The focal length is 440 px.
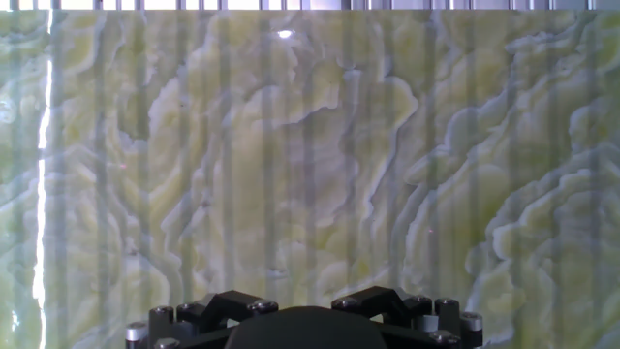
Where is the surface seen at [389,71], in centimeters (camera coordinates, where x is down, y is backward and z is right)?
(-9.7, -42.7, 7.5)

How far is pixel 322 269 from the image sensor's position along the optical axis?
0.426 m

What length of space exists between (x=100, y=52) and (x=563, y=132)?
0.455 meters

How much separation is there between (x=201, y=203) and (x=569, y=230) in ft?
1.182

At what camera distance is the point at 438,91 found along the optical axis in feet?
1.405

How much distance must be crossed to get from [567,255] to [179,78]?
16.34 inches

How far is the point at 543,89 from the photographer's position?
0.431 metres

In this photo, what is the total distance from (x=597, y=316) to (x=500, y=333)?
98 mm

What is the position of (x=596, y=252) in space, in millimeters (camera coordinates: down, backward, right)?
(81, -431, 278)

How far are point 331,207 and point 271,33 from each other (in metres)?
0.179

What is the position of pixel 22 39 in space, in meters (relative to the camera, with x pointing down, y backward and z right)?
(-0.126, -0.420, -0.278)

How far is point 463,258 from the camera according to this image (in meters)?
0.429

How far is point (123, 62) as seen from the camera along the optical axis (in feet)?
1.384

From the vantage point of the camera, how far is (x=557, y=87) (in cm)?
43.1

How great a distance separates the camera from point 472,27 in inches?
16.91

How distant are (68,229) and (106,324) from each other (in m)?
0.098

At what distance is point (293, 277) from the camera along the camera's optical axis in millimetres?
425

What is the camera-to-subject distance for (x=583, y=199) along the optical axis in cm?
43.1
